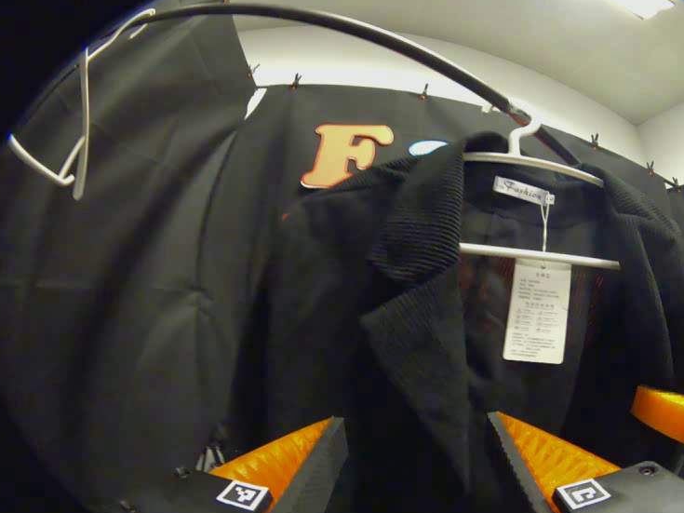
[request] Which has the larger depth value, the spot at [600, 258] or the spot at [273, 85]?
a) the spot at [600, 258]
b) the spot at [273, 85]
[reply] b
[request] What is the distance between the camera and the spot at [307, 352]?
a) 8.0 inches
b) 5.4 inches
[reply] a
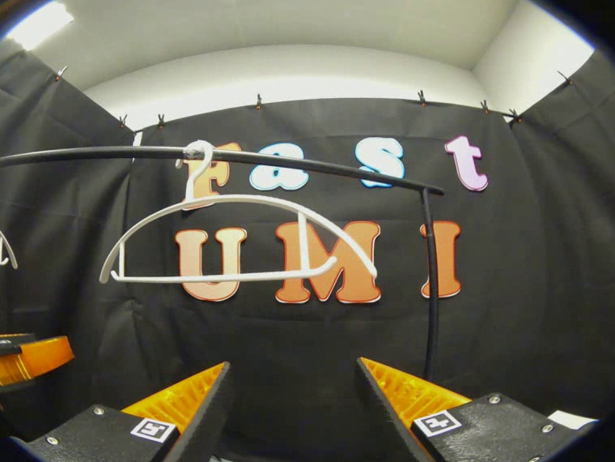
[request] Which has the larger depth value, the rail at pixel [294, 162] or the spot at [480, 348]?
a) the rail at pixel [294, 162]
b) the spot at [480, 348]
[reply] b
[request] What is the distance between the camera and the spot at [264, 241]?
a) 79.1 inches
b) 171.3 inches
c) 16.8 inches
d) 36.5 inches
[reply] d
